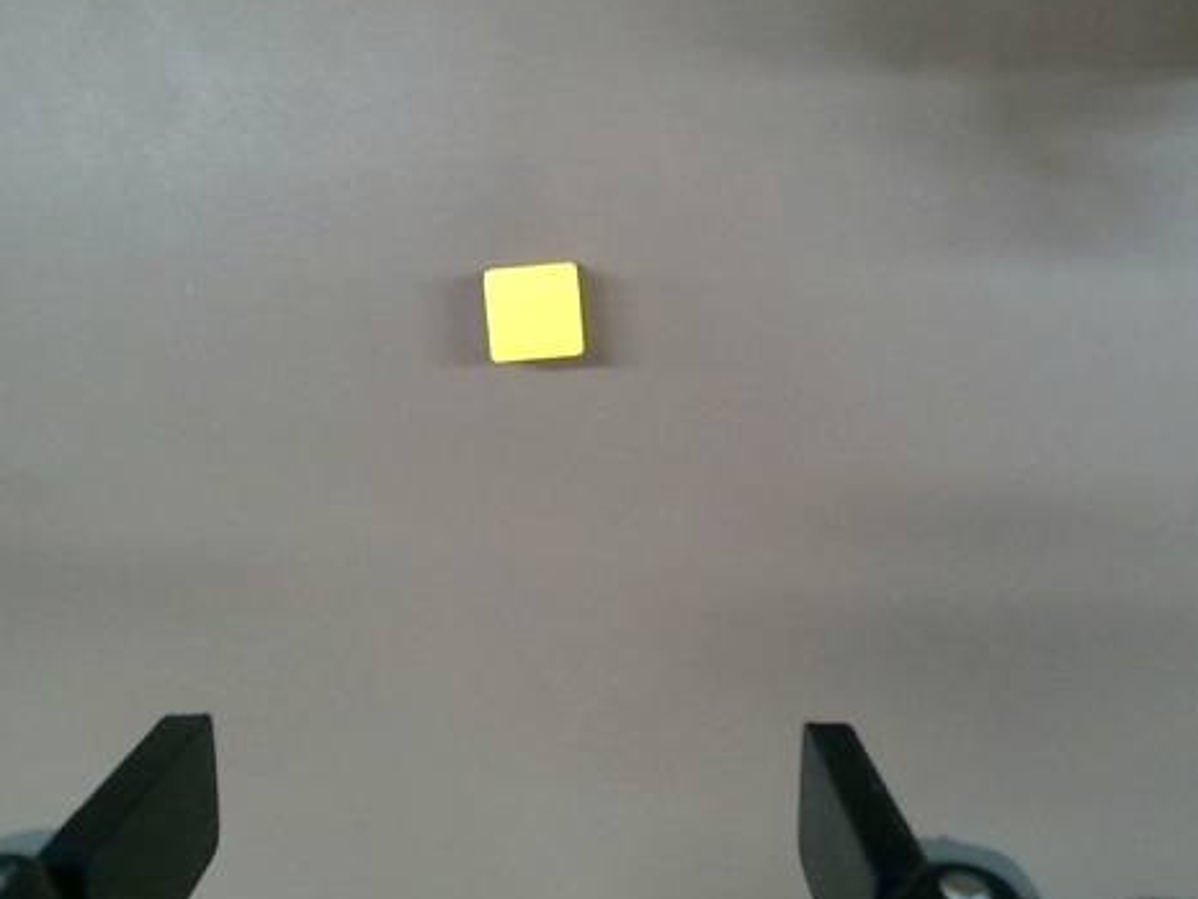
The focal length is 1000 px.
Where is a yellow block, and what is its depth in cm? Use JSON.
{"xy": [534, 302], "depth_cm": 52.7}
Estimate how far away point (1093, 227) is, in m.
0.563
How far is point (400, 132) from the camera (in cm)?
56.4
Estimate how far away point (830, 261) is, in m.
0.569
